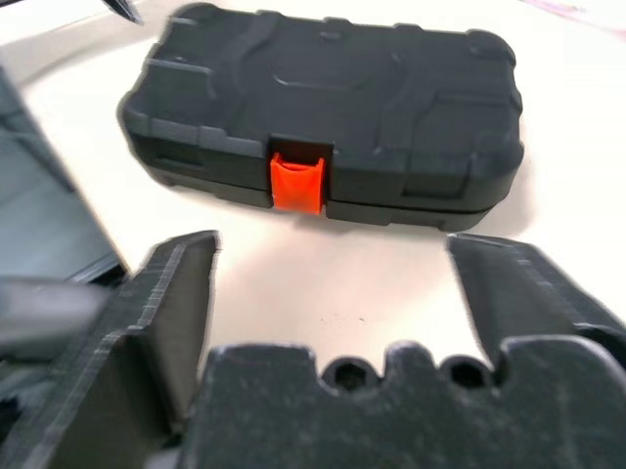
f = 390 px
Camera-to-latch at (296,184) range? (Unit: inches) -> Roughly 8.1 inches
Now find how far the spot at (156,353) is from the spot at (209,107). (Unit: inches) -> Roughly 7.2 inches
Estimate depth: the spot at (201,21). (Unit: inches) -> Roughly 10.4 inches
Length of the straight line joining the spot at (492,106) and the latch at (296,184)? (Unit: inches) -> Roughly 4.7 inches
In this picture, how far from the camera is the spot at (156,353)? (Unit: inches) -> Roughly 2.4 inches
Please report the distance between the lens and the spot at (28,295). (Unit: inches) -> Roughly 15.4 inches
Find the distance between the spot at (209,107) and the camera. (Unit: inches) -> Roughly 8.6 inches
Checking: how far is the spot at (57,92) from my camera right now? (Unit: inches) -> Roughly 12.8 inches
